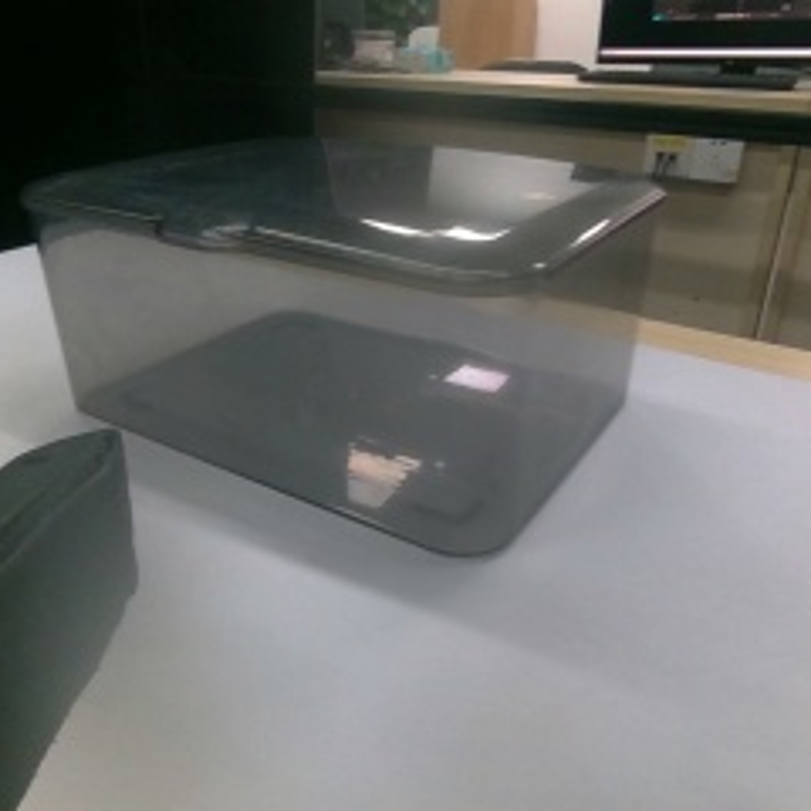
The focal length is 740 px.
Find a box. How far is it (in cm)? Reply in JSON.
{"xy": [353, 339], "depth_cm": 23.4}
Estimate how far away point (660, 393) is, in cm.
36.1
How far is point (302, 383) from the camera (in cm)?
25.4
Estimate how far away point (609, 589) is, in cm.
23.6
